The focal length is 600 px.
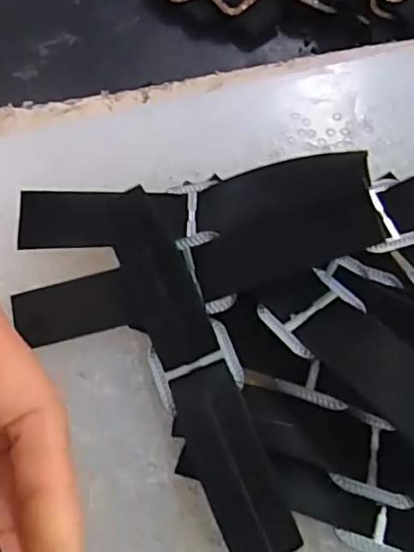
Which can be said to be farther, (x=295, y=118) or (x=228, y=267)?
(x=295, y=118)

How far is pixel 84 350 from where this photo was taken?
0.668 feet

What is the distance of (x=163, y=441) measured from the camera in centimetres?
19.6

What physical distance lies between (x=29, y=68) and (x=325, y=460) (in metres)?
0.237

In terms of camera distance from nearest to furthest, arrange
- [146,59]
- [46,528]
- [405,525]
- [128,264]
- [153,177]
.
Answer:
[46,528]
[405,525]
[128,264]
[153,177]
[146,59]

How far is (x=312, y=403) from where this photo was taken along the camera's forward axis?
0.197 meters

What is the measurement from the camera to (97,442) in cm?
19.6

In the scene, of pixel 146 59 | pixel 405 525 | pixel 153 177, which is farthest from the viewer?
pixel 146 59

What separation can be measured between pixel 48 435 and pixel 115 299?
6.7 cm

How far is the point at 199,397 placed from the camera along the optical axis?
195 mm

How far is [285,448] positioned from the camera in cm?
18.6

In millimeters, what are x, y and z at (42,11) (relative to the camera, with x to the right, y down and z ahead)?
(-90, -144, 315)

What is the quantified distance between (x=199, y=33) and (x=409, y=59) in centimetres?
10.8

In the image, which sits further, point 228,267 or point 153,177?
point 153,177

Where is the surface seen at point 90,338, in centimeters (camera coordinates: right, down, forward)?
(-3.9, 2.1, 20.5)

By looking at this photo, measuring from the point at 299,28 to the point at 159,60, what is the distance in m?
0.077

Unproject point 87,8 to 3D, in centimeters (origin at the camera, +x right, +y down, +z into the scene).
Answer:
(-6.5, -14.6, 31.7)

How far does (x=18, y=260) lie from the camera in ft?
0.711

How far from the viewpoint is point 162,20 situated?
0.317 m

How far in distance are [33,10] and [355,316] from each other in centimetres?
24.4

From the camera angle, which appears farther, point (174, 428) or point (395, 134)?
point (395, 134)

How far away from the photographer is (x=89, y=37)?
31.1 centimetres

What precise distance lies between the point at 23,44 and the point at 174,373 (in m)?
0.206
